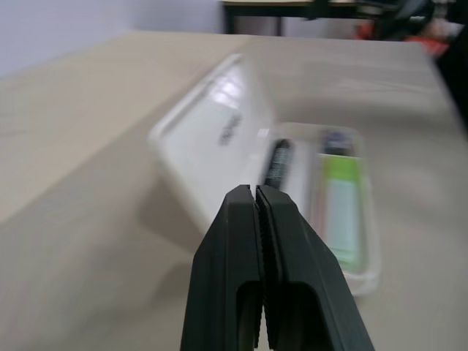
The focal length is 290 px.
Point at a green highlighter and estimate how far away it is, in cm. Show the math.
Location: (341, 183)
Edge pixels: (325, 213), (360, 213)
Size in the image = 360 - 325 = 35 px
Actual size ~ 2.9 cm
Distance = focal length * actual size / size in the image = 290 * 2.9 / 35 = 24.0 cm
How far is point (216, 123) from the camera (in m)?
0.219
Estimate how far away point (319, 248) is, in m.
0.068
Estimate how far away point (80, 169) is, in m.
0.304
